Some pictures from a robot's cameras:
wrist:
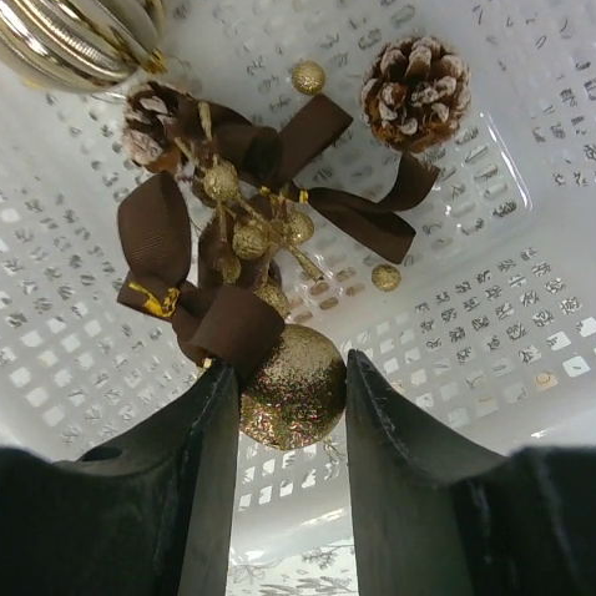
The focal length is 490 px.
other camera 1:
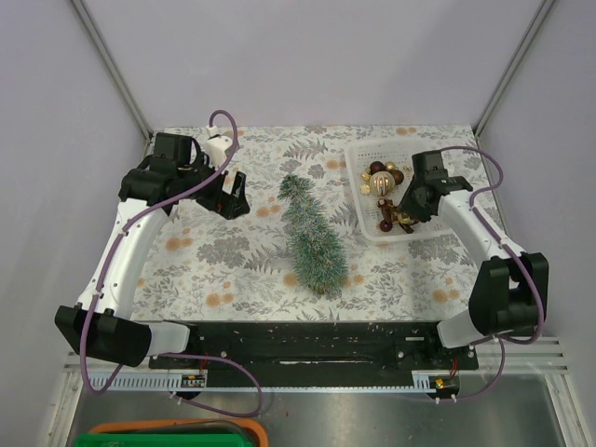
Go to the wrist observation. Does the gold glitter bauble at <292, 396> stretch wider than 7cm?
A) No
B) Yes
A
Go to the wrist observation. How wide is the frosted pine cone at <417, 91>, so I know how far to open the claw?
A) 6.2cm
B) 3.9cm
B
